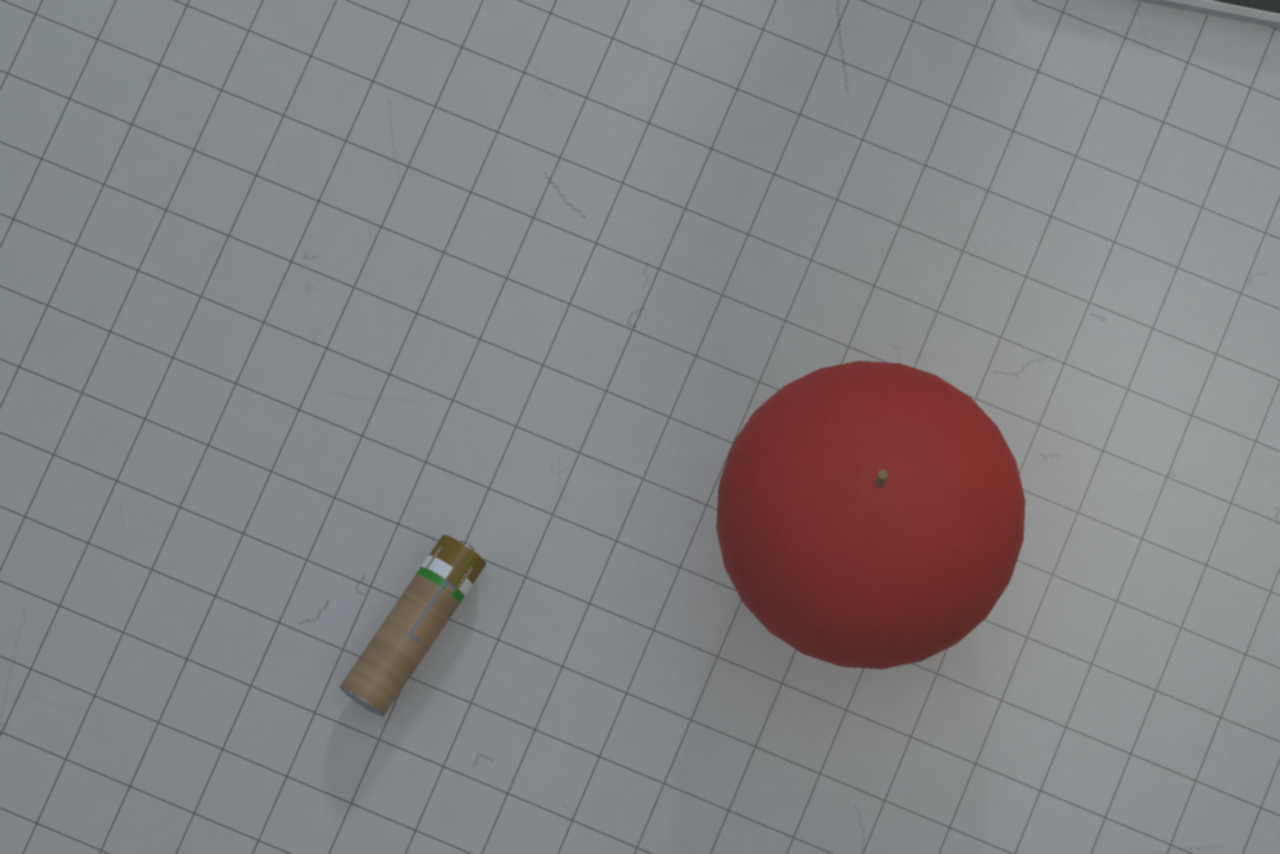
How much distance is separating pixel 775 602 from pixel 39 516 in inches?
8.12

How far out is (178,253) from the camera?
1.32 meters

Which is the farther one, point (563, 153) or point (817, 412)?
point (563, 153)

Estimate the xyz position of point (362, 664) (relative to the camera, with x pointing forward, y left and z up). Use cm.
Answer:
(128.5, 7.4, -6.3)

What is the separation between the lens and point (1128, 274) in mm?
1328

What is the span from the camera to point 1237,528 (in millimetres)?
1311

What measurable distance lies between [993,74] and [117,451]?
0.863 ft

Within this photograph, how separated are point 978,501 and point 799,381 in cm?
5.9

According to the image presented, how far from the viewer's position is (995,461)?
1.25 m

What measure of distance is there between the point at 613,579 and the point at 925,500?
0.11 meters

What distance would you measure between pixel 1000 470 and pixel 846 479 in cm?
4.3

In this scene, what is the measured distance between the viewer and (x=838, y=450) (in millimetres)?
1239

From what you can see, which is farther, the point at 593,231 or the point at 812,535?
the point at 593,231

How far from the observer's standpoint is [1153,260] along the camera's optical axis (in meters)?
1.33

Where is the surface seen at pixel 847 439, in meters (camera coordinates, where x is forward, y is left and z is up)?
(1.240, -0.053, -0.003)

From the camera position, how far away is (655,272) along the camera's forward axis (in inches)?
52.16

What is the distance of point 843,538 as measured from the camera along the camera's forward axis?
1.23 m

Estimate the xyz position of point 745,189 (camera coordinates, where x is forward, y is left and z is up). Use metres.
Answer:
(1.331, -0.029, 0.065)

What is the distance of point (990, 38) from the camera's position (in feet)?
4.41

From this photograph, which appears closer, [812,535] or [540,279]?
[812,535]

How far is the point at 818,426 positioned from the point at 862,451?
1.4cm
